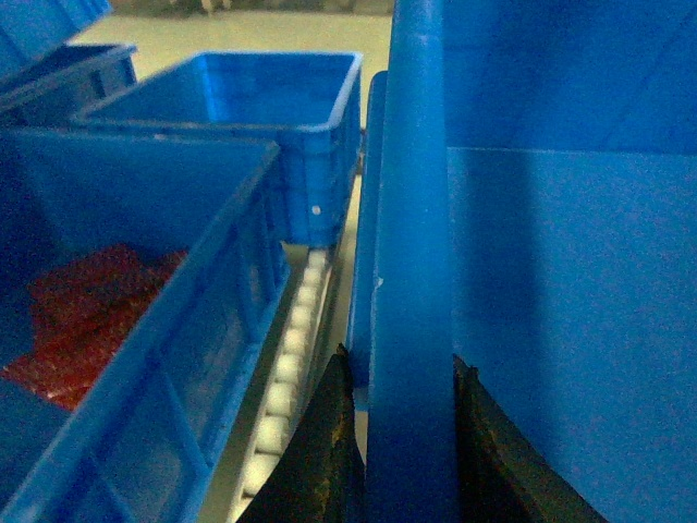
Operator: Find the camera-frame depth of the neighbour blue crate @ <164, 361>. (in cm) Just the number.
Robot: 25.4
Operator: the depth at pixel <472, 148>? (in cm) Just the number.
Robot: 29.8
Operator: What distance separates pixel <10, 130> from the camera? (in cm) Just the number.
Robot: 48.3
